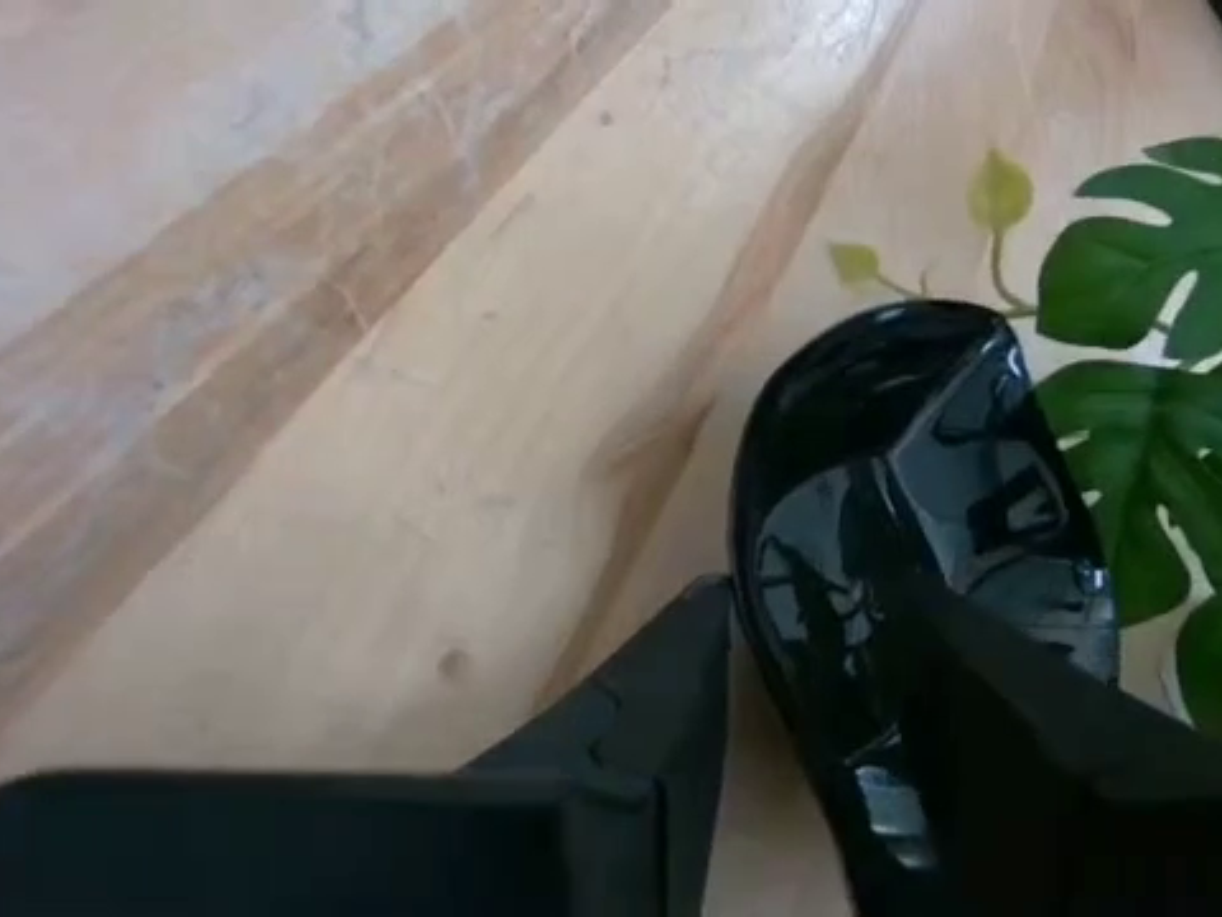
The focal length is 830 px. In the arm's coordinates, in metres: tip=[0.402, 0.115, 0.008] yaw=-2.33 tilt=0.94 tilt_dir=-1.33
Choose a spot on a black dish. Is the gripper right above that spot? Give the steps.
Black dish: pixel (925, 533)
Spot straight below the gripper: (801, 602)
Error right in the image ≈ 0.014 m
Error up in the image ≈ 0.010 m
Image right, in the arm's axes = (cos(yaw), sin(yaw)) = (cos(-2.33), sin(-2.33)) = (-0.688, -0.725)
Image up, in the arm's axes = (-sin(yaw), cos(yaw)) = (0.725, -0.688)
Move = error right × image right + error up × image up = 0.014 × (-0.688, -0.725) + 0.010 × (0.725, -0.688) = (-0.002, -0.017) m
Goal = tip + move = (0.402, 0.115) + (-0.002, -0.017) = (0.400, 0.098) m
Length of the move = √((-0.002)² + (-0.017)²) = 0.017 m
Lined up (within 0.02 m)? 0.017 < 0.02, so yes
